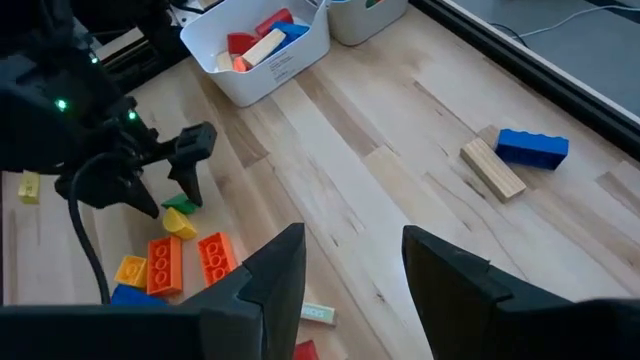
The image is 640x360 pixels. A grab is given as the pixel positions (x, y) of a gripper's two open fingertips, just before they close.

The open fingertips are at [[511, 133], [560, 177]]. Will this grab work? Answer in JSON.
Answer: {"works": true}

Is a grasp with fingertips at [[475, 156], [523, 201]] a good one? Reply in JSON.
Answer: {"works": false, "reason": "finger_hits_object"}

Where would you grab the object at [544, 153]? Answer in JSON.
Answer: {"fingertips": [[476, 137], [521, 202]]}

